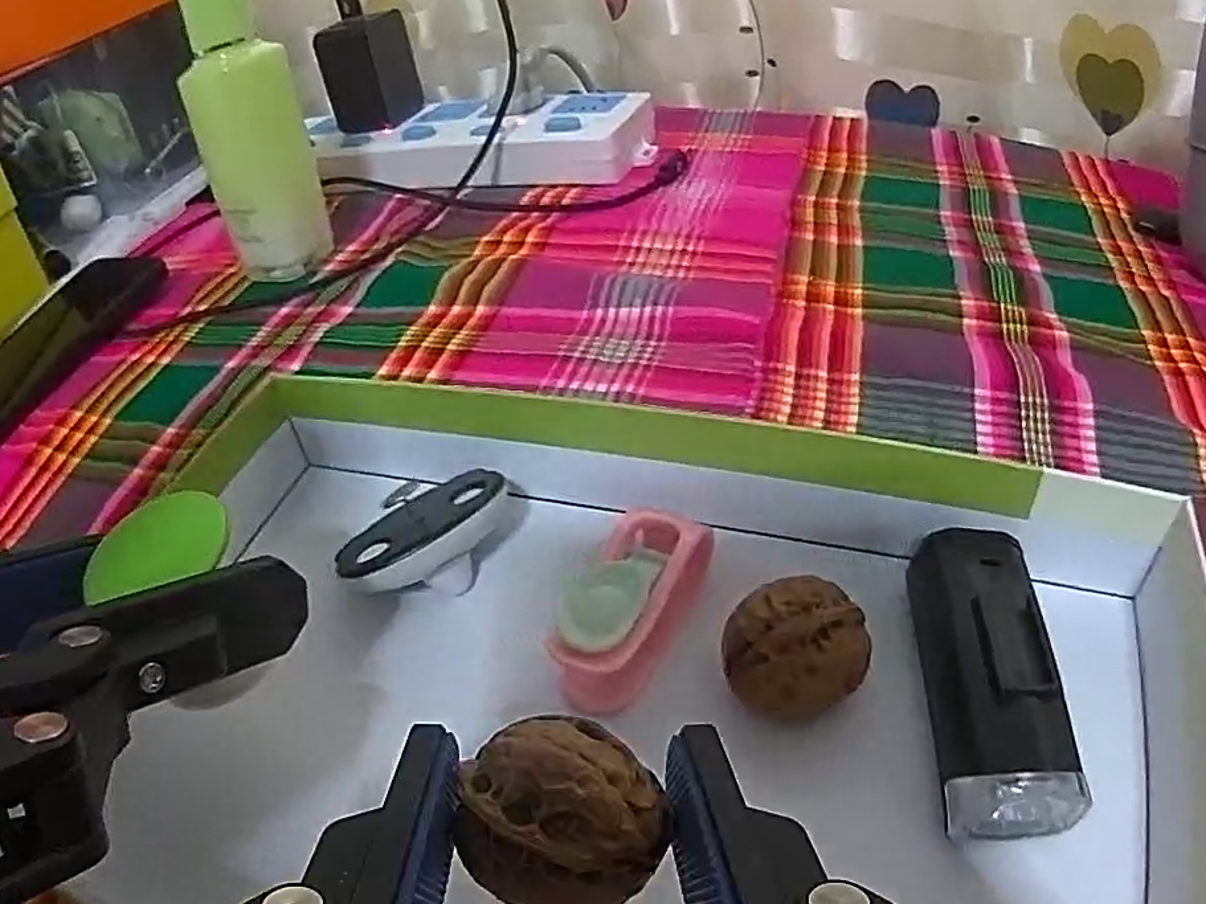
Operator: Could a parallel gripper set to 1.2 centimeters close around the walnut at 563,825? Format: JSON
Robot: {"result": false}
